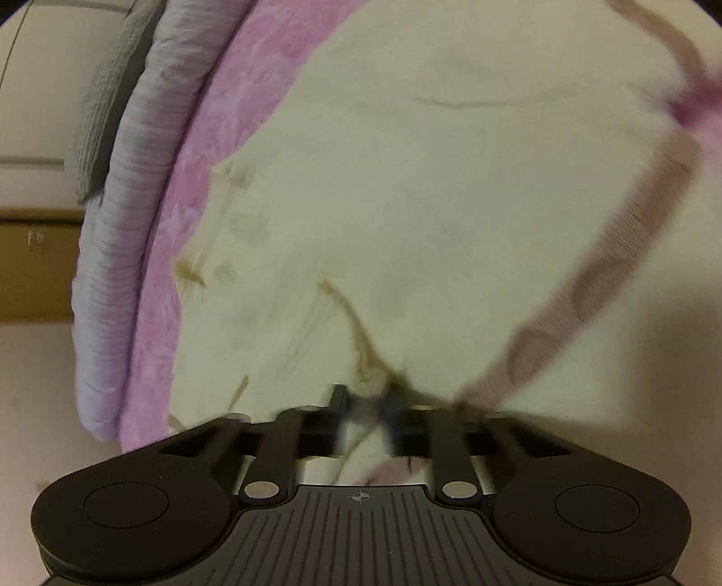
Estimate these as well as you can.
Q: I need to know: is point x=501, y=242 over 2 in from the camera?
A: yes
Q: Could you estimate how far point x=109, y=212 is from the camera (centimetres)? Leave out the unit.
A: 40.4
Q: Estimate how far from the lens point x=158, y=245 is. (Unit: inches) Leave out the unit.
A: 17.9
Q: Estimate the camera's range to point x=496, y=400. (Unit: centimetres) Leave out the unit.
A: 13.4
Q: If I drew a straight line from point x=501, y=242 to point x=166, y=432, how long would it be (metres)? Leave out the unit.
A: 0.614
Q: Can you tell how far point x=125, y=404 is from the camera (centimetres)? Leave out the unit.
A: 75.2
